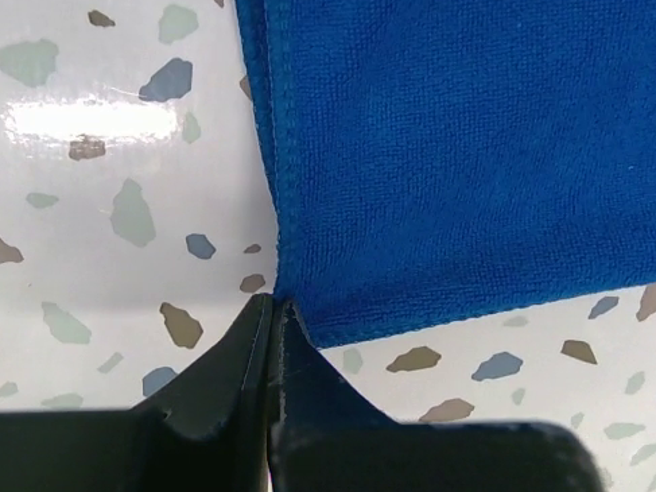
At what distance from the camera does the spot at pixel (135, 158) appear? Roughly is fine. ~14 centimeters
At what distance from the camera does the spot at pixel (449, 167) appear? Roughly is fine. ~15 centimeters
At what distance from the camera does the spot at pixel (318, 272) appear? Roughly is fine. ~16 centimeters
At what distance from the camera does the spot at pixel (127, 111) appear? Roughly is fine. ~14 centimeters
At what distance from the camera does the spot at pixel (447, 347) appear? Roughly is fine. ~19 centimeters
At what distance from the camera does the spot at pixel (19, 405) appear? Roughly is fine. ~18 centimeters
